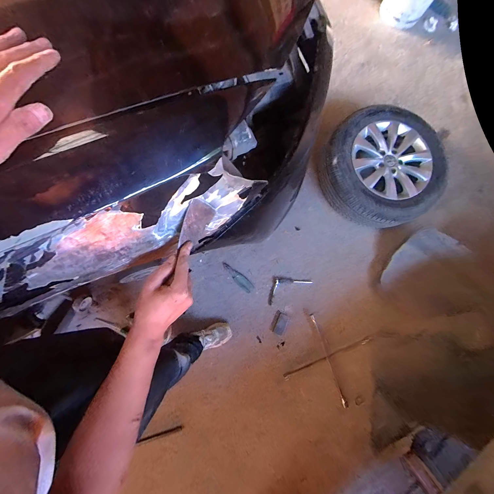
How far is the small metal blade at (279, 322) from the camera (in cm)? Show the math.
Edges: (284, 311), (275, 334)
Real size parallel to the image plane ≈ 13.2 cm
Size in the image = √((284 - 275)² + (334 - 311)²) = 25 px
Focal length ≈ 230 px
Depth = focal length × real size / size in the image = 230 × 13.2 / 25 = 121.4 cm
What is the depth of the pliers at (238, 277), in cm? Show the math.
Edges: (223, 262), (252, 291)
Real size parallel to the image plane ≈ 22.6 cm
Size in the image = √((252 - 223)² + (291 - 262)²) = 41 px
Depth = focal length × real size / size in the image = 230 × 22.6 / 41 = 126.8 cm
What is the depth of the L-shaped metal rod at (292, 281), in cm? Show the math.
Edges: (267, 303), (311, 280)
Real size parallel to the image plane ≈ 27.0 cm
Size in the image = √((311 - 267)² + (303 - 280)²) = 50 px
Depth = focal length × real size / size in the image = 230 × 27.0 / 50 = 124.2 cm
